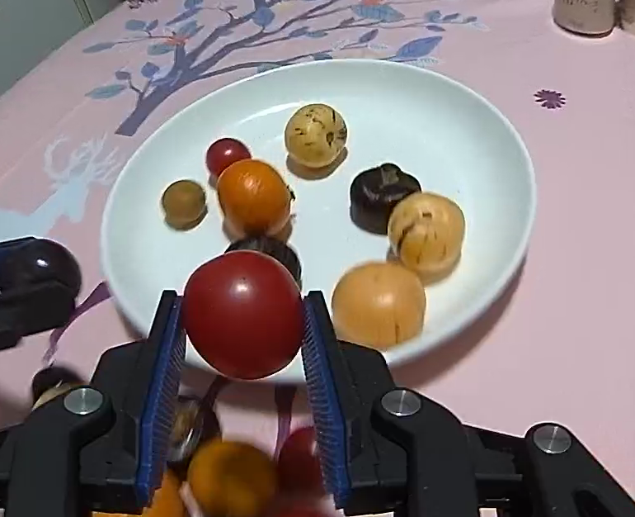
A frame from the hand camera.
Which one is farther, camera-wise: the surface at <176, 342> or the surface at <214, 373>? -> The surface at <214, 373>.
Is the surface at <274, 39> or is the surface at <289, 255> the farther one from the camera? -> The surface at <274, 39>.
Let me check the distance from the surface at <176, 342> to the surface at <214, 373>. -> 15.3 cm.
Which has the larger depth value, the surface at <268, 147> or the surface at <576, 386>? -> The surface at <268, 147>.
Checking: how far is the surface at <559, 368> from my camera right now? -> 22.4 cm.
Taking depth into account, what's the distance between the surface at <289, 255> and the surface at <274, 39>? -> 32.0 cm.
